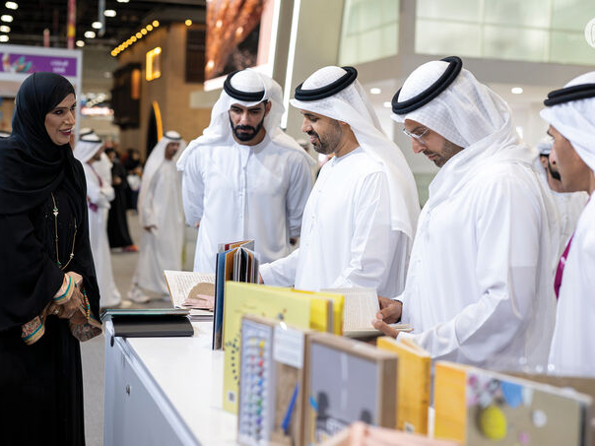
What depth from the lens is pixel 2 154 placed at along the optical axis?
8.55ft

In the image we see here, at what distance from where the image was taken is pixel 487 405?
3.74ft

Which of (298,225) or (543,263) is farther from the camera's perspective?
(298,225)

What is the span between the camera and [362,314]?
217 centimetres

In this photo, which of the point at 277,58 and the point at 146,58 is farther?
the point at 146,58

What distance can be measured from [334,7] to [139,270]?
3.49 metres

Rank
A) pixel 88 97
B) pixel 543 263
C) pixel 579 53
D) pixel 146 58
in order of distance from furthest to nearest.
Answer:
pixel 88 97 > pixel 146 58 > pixel 579 53 > pixel 543 263

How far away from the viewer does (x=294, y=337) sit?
140 centimetres

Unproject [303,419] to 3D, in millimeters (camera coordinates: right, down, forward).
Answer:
(12, 365, 1390)

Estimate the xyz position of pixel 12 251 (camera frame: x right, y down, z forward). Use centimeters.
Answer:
(-97, 10, 255)

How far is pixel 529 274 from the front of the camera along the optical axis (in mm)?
2106

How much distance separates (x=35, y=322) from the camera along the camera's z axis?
8.63ft

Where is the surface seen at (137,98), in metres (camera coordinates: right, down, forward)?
(-4.65, -3.60, 21.79)

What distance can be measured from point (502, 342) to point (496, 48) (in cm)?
511

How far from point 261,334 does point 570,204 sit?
162 inches

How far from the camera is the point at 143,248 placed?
26.9 feet

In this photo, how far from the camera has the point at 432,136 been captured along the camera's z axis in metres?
2.38

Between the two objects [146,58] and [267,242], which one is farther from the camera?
[146,58]

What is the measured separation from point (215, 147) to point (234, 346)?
258cm

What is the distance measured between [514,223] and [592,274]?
48 cm

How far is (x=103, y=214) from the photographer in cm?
774

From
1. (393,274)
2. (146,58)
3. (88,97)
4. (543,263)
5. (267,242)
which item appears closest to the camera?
(543,263)

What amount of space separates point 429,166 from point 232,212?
2.81m
